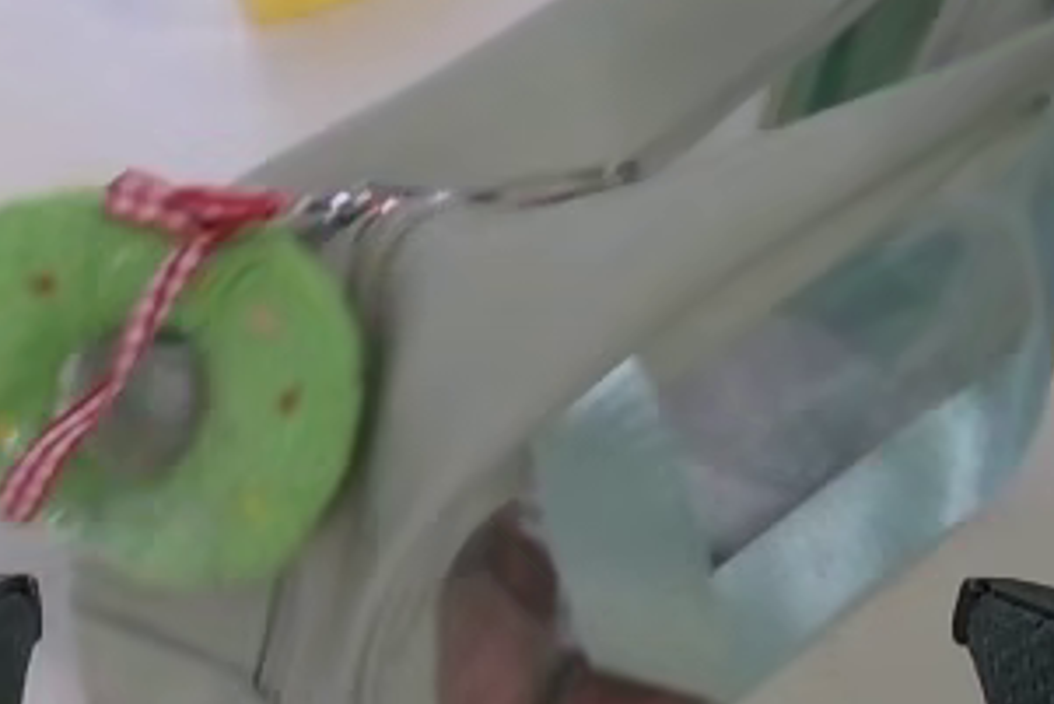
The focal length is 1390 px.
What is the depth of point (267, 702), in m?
0.23
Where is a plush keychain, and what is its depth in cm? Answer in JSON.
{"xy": [134, 362], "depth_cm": 20.6}
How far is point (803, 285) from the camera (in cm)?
24.0
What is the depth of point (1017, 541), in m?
0.36
